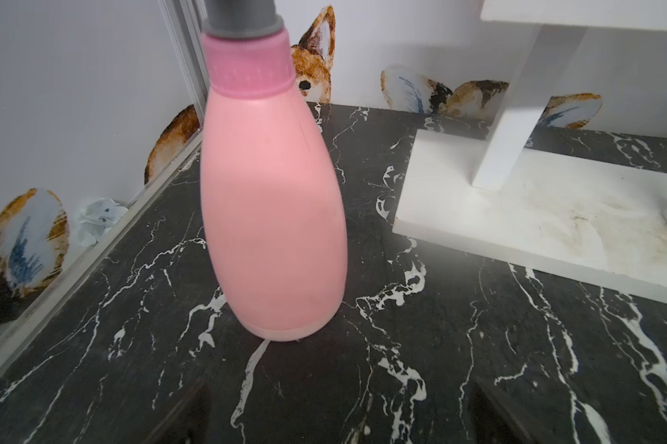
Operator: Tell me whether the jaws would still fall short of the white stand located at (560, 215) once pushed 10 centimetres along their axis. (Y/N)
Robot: Y
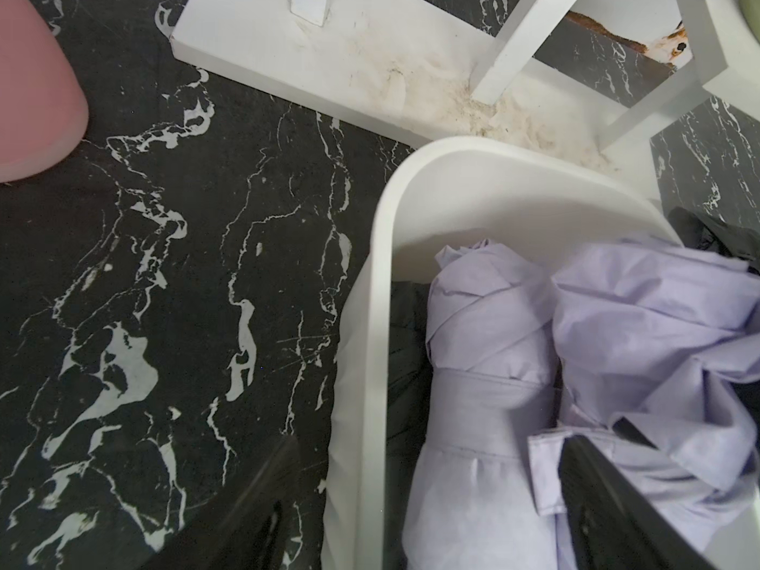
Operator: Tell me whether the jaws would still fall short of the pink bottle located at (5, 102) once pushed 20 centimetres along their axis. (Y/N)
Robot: N
